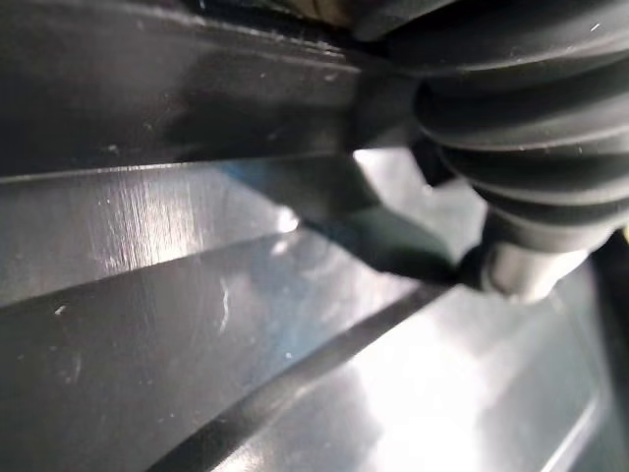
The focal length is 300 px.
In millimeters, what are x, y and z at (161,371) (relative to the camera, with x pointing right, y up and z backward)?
(-45, -35, -83)

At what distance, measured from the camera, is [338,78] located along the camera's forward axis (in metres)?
0.062

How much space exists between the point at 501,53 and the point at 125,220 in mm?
91

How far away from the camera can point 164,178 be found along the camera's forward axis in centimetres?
8.6

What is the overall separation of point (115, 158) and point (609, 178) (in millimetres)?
107

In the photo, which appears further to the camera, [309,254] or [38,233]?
[309,254]

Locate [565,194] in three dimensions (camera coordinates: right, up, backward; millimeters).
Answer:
(49, 10, -60)

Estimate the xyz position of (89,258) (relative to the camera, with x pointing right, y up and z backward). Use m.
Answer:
(-0.061, -0.003, -0.077)

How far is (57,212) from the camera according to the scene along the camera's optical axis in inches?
2.90

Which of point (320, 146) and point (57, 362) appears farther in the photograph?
point (320, 146)

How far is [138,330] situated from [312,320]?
0.052 meters

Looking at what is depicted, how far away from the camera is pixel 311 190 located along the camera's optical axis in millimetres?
109

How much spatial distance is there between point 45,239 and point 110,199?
1.7 cm

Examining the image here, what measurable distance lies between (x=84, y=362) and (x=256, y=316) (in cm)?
4.5

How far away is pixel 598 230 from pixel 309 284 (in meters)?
0.081

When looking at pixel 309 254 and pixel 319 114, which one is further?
pixel 309 254

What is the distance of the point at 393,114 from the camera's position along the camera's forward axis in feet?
0.291

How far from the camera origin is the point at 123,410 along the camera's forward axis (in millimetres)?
78

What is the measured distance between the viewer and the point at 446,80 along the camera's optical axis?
6.1cm

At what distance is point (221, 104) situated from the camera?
0.202 ft

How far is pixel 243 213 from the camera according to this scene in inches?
3.81
